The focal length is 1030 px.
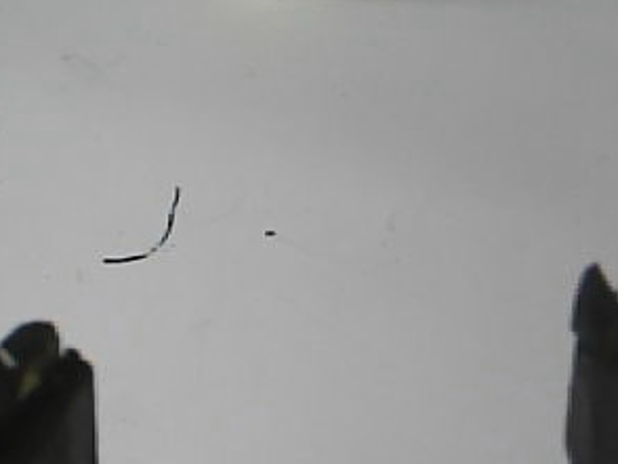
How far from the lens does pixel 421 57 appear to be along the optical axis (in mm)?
392

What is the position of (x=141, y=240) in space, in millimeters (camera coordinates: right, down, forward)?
(-57, 3, 355)

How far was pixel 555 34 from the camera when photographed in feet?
1.309

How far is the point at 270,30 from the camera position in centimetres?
39.4

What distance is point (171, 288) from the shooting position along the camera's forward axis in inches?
13.68

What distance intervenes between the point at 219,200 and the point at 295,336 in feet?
0.184

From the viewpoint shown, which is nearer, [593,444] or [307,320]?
[593,444]

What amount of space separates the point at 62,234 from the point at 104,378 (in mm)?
53

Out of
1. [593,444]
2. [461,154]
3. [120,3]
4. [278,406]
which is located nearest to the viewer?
[593,444]

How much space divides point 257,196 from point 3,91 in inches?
4.07

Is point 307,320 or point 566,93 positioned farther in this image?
point 566,93

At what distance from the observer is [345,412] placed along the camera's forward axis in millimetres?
331

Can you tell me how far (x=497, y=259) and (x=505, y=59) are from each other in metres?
0.084

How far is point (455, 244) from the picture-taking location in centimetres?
35.8

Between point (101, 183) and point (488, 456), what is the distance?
0.157m

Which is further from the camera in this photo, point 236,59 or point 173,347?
point 236,59

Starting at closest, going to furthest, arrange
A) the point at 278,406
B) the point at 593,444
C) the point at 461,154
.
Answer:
the point at 593,444 < the point at 278,406 < the point at 461,154

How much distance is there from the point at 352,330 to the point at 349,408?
0.083ft

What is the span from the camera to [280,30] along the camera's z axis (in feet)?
1.294

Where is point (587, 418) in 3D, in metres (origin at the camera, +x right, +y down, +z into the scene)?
(0.029, 0.019, 0.110)

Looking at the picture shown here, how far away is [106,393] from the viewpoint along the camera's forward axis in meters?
0.332

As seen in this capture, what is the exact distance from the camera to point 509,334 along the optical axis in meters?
0.344

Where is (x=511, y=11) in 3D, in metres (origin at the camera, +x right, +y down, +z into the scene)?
(0.080, -0.087, 0.403)
